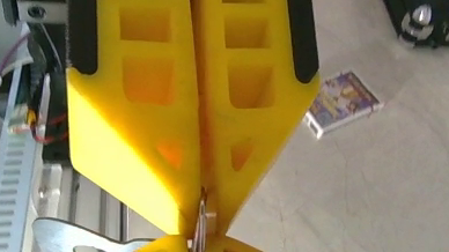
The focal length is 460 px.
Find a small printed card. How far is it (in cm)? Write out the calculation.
Location: (344, 101)
Opposite edges: (327, 78), (348, 121)
Size in the image = √((348 - 327)² + (121 - 78)²) = 48 px
True size ≈ 5.7 cm
Distance from the camera = focal length × true size / size in the image = 460 × 5.7 / 48 = 54.6 cm
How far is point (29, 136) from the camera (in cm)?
49.1
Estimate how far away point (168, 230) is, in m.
0.093
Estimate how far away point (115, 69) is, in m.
0.089
